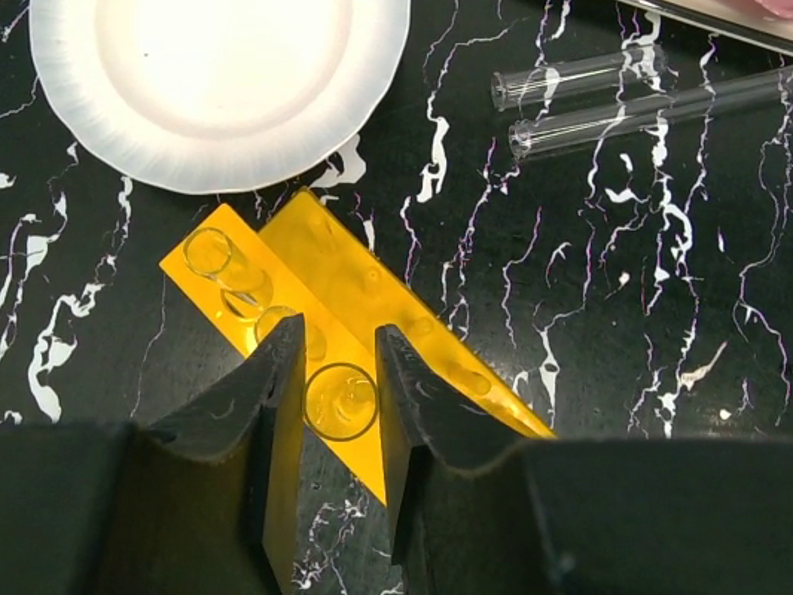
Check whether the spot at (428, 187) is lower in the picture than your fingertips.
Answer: No.
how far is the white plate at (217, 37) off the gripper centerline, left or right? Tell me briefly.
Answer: Close to 8 centimetres to the left.
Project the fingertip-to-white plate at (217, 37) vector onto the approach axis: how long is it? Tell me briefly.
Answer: Close to 24 centimetres.
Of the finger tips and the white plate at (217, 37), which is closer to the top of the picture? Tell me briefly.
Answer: The white plate at (217, 37) is nearer the top of the picture than the finger tips.
